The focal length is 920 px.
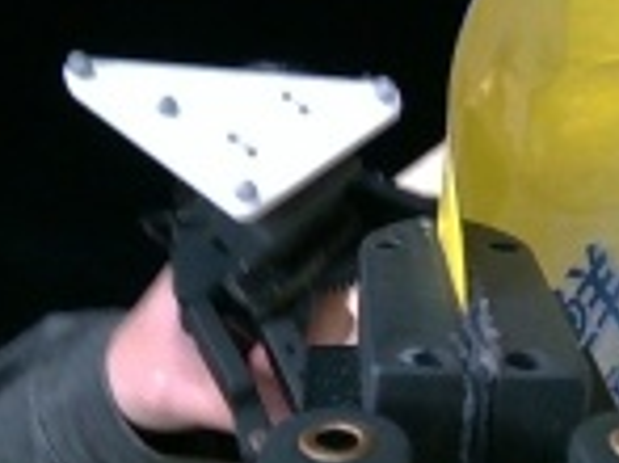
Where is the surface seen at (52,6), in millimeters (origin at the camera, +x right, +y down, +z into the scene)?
(-285, -252, 1029)

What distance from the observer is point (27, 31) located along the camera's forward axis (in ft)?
3.43

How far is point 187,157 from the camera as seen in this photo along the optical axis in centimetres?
26.0

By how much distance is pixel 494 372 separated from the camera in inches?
3.09

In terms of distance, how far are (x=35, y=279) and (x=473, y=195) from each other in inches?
47.65

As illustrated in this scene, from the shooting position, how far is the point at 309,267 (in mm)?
299

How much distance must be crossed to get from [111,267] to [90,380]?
0.91 metres

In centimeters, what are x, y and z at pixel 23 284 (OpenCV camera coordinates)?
(-39.0, 7.2, 127.0)

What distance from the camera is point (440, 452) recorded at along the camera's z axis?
0.08 meters

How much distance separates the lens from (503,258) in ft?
0.34

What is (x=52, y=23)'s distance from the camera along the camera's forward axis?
1.04 m

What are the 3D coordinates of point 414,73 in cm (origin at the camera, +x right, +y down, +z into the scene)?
(13.2, -19.7, 113.6)

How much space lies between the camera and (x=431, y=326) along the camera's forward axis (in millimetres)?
88

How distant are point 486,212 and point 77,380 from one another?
305 mm

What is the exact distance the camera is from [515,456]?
0.08 metres
